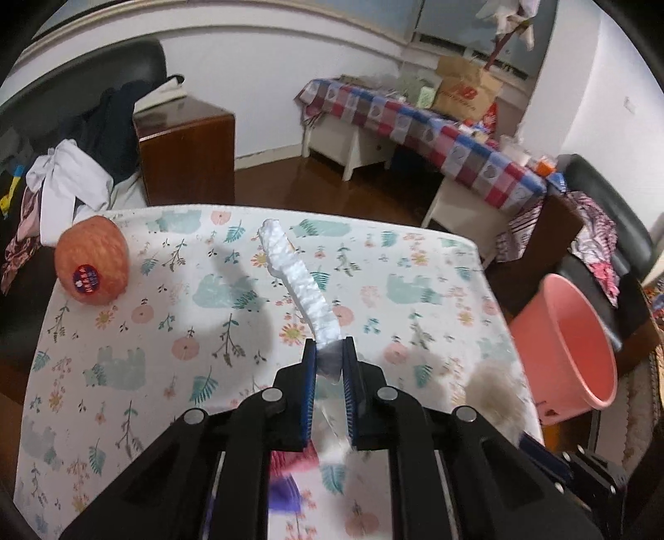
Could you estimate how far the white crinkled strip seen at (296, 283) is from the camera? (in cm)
12.9 cm
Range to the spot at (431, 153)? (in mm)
930 mm
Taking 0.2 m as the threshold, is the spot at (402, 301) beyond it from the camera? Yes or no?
yes
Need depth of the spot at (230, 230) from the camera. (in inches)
10.2 in
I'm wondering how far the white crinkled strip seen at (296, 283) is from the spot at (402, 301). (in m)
0.148 m
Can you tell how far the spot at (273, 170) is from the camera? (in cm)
133.5 cm
